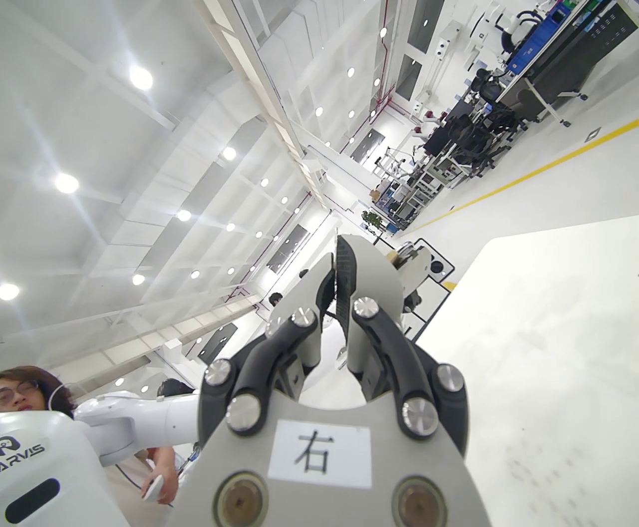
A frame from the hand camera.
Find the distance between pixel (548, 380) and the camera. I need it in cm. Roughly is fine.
About 27 centimetres.
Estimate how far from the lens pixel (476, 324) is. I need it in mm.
The depth is 472 millimetres.
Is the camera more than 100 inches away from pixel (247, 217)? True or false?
true
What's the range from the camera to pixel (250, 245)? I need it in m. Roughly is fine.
Estimated at 6.64 metres.
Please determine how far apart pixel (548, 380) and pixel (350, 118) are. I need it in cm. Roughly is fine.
About 743 centimetres.
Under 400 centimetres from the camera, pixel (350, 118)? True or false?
false
